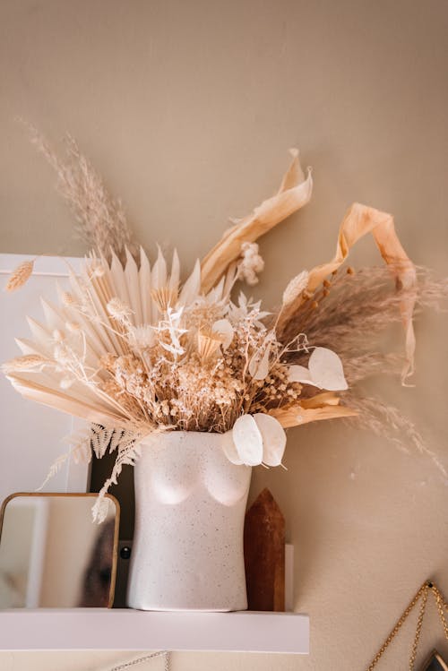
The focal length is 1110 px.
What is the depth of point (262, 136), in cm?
130.6
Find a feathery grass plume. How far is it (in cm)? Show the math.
Pixel: (88, 199)
Edge pixels: (27, 124), (124, 258)
Size in pixels = sqrt((124 - 27)^2 + (258 - 124)^2) = 165 px
Real size: about 18.5 cm
Depth = focal length * real size / size in pixels = 1110 * 18.5 / 165 = 124.5 cm
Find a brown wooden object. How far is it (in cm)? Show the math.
Pixel: (265, 554)
Edge pixels: (263, 489), (266, 609)
Size in pixels = sqrt((266 - 263)^2 + (609 - 489)^2) = 120 px
Real size: about 12.3 cm
Depth = focal length * real size / size in pixels = 1110 * 12.3 / 120 = 113.8 cm
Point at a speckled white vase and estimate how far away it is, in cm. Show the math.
Pixel: (188, 524)
Edge pixels: (188, 431), (188, 608)
Size in pixels = 608 - 431 = 177 px
Real size: about 16.8 cm
Depth = focal length * real size / size in pixels = 1110 * 16.8 / 177 = 105.4 cm
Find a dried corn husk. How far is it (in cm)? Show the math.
Pixel: (391, 256)
Edge pixels: (366, 206), (403, 382)
Size in pixels = sqrt((403 - 366)^2 + (382 - 206)^2) = 180 px
Real size: about 19.4 cm
Depth = focal length * real size / size in pixels = 1110 * 19.4 / 180 = 119.6 cm
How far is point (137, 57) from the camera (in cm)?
131.7
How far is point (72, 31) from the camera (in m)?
1.317
